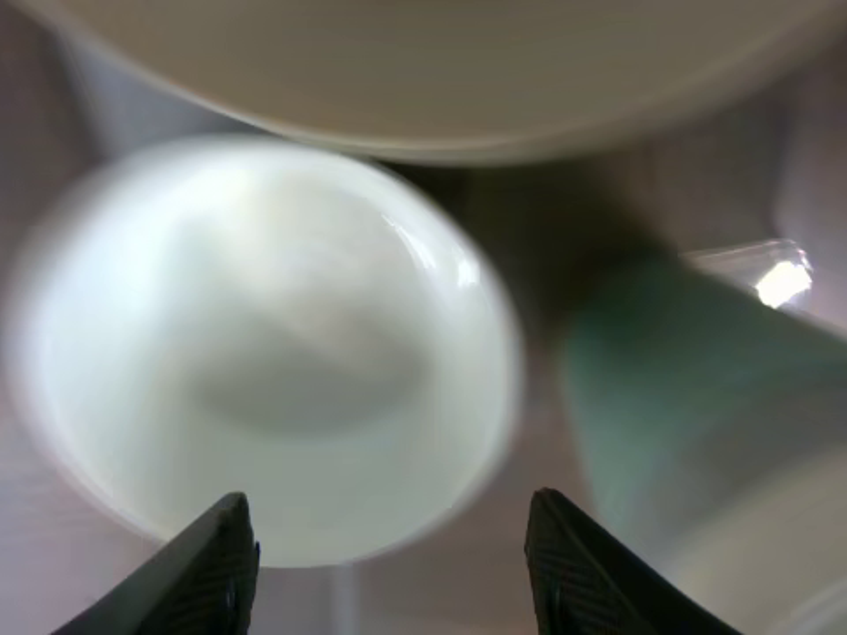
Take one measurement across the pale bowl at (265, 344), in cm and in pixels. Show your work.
True size ≈ 18.5 cm
Edges: (11, 285), (517, 416)
Size in pixels = sqrt((517 - 11)^2 + (416 - 285)^2) = 523 px
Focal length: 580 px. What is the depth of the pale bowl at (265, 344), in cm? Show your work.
Distance from the camera = focal length * true size / size in pixels = 580 * 18.5 / 523 = 20.5 cm
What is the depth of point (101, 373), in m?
0.205
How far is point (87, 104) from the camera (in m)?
0.166
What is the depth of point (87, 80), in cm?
16.2
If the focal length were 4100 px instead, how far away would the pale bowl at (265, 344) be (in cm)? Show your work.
Distance from the camera = focal length * true size / size in pixels = 4100 * 18.5 / 523 = 145.0 cm
